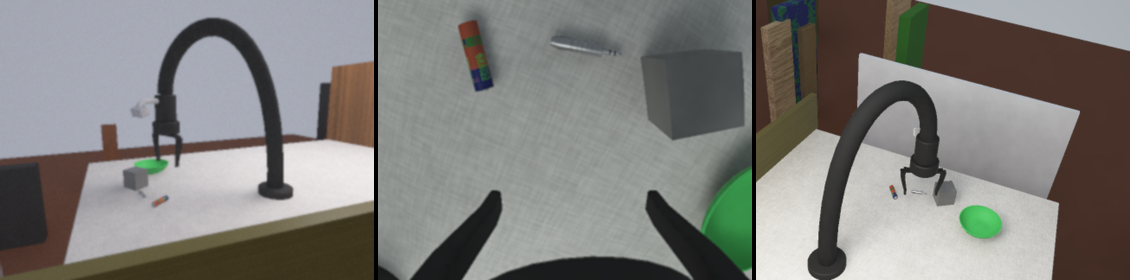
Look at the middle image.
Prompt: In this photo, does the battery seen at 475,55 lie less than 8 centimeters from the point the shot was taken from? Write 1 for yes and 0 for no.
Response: 0

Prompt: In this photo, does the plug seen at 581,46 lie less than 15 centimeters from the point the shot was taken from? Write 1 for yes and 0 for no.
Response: 0

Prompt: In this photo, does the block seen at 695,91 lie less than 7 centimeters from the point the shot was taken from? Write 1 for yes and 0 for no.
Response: 0

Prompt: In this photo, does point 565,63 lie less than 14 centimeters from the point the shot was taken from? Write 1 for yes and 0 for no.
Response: 0

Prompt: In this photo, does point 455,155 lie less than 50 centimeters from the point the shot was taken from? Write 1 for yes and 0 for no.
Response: 1

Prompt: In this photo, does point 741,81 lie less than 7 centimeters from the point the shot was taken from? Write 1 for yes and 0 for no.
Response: 0

